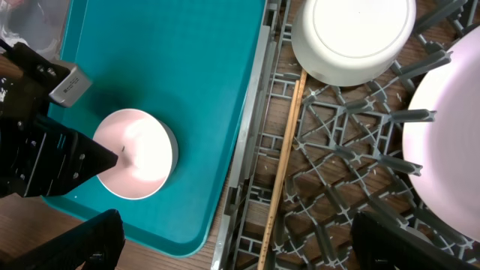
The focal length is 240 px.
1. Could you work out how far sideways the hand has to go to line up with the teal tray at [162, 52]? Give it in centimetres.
11.3cm to the left, roughly.
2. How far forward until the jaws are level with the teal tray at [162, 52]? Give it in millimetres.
Around 302mm forward.
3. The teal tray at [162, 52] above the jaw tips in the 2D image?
Yes.
